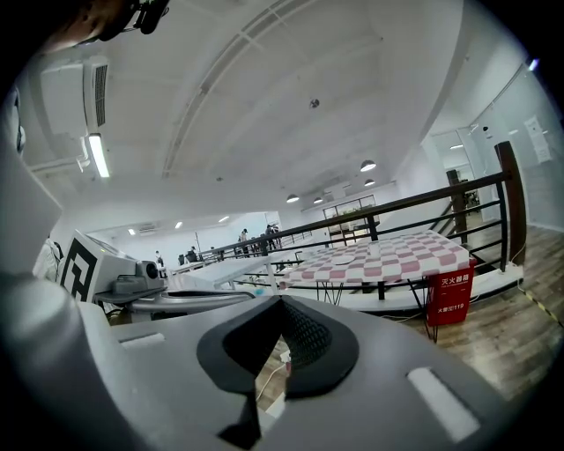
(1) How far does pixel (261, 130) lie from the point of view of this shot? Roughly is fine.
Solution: Its depth is about 2.8 m.
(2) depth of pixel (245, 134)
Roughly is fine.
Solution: The camera is 2.8 m from pixel (245, 134).
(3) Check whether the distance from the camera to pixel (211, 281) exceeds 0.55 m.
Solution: Yes.
